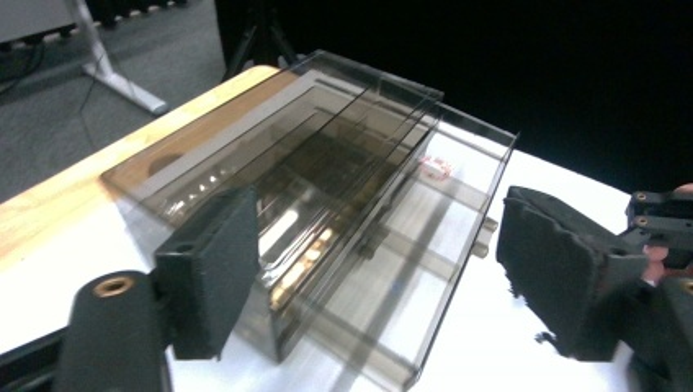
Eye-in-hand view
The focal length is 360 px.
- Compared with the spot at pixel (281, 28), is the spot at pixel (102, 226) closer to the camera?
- Yes.
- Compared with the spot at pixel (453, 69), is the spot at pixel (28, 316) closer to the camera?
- Yes.
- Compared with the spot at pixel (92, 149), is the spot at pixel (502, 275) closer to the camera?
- Yes.
